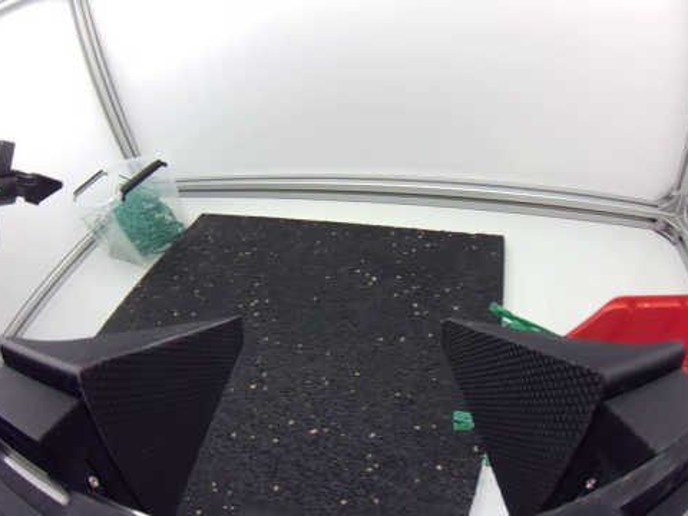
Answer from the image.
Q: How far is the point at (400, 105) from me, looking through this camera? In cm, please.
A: Maybe 52.1 cm.
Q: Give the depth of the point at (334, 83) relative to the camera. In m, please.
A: 0.530 m.
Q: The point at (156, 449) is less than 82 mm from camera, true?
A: Yes
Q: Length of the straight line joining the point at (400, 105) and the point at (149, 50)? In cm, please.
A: roughly 56.2 cm
